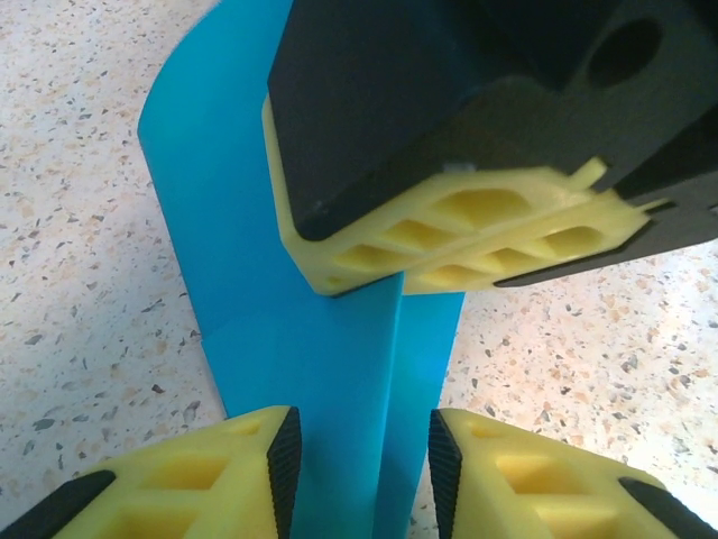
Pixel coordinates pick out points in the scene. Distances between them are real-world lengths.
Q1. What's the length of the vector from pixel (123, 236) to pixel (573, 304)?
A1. Close to 147 mm.

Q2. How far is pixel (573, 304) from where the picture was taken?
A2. It's about 134 mm away.

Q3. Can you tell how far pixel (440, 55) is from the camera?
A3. 40 mm, roughly.

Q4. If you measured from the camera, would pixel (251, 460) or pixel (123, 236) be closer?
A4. Pixel (251, 460) is nearer the lens.

